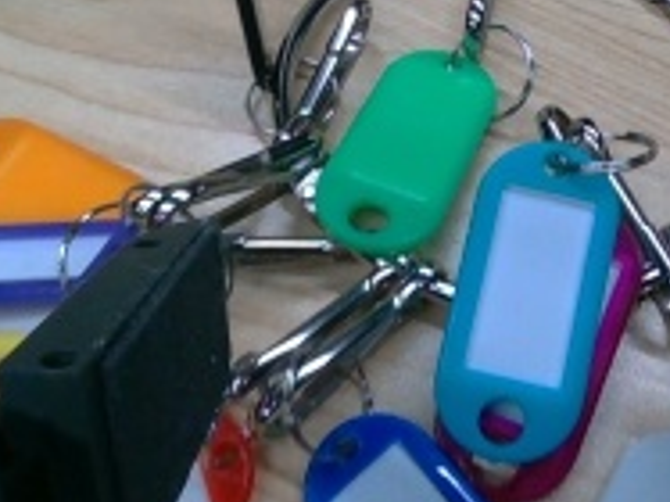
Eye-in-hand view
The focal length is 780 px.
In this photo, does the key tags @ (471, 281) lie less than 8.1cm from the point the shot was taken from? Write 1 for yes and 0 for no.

0

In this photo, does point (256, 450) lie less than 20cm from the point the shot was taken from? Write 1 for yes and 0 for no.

1

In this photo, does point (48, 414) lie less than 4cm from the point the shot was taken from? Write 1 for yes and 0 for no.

0

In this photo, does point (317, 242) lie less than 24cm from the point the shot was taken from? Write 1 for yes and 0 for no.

1

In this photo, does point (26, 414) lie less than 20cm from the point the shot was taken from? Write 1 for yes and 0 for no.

1

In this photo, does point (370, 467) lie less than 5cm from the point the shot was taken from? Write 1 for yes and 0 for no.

0

